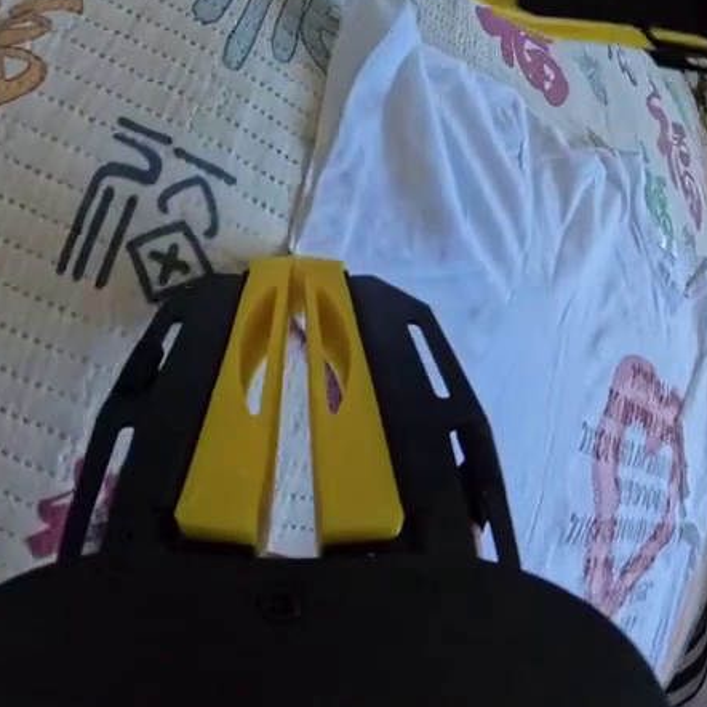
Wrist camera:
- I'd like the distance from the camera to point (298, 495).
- Roughly 202 mm.
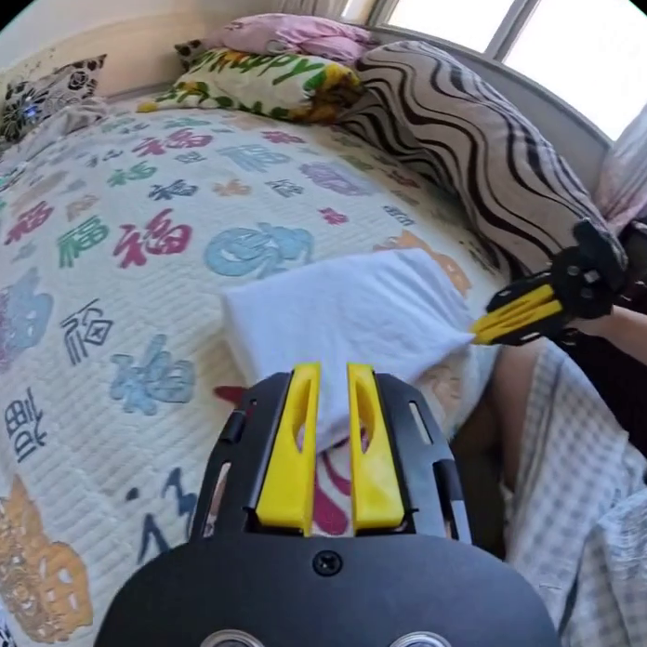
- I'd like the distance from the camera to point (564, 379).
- Roughly 287 mm.
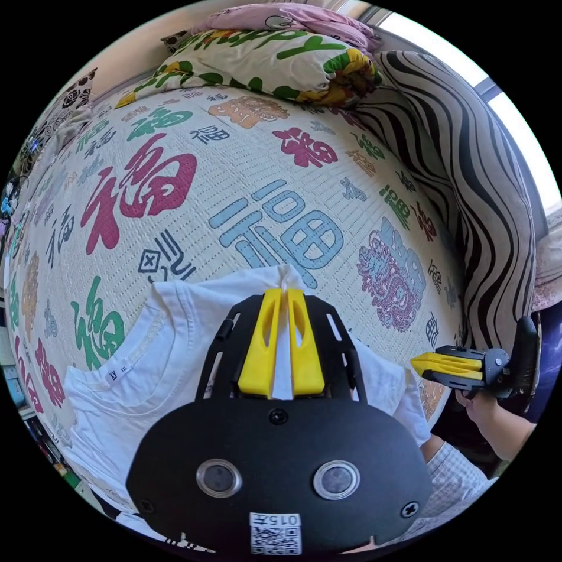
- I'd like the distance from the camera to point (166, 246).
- Roughly 177 mm.
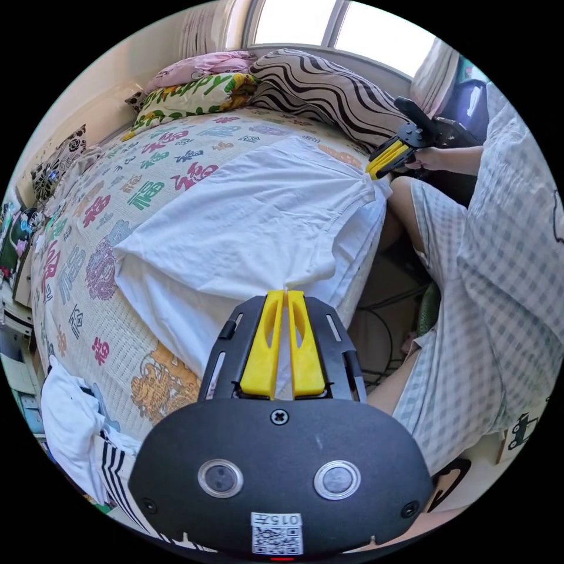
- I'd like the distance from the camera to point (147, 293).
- Roughly 230 mm.
